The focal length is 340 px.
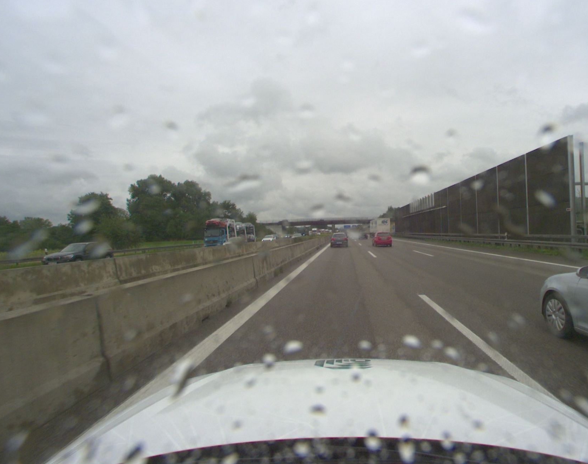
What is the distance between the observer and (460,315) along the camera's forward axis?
18.5 ft

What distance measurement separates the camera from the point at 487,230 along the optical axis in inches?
1236

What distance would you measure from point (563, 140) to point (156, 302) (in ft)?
81.2

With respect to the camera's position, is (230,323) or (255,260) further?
(255,260)

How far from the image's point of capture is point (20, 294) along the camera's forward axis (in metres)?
7.62

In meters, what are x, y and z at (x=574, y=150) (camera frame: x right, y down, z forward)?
(17.16, -4.91, 18.85)

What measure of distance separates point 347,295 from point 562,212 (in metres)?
20.1

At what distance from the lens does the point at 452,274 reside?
431 inches

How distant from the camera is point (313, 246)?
26991mm

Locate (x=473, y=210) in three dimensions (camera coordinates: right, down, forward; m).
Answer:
(19.53, -2.24, 34.91)

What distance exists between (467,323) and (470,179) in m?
35.4

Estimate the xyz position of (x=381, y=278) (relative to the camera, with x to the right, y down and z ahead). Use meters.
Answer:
(2.81, 1.46, 10.55)

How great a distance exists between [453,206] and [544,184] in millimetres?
20075

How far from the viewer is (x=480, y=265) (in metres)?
13.4

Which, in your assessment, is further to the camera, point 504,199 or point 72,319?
point 504,199

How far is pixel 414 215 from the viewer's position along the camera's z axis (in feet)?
215

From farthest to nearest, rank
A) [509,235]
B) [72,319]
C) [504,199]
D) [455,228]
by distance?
[455,228] > [504,199] > [509,235] > [72,319]

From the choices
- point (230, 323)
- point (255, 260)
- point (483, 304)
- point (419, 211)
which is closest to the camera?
point (230, 323)

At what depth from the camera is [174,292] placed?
17.6ft

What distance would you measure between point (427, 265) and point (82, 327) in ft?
42.8

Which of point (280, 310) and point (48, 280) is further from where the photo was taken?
point (48, 280)

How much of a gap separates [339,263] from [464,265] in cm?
569

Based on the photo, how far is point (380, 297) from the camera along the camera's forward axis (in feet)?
25.2
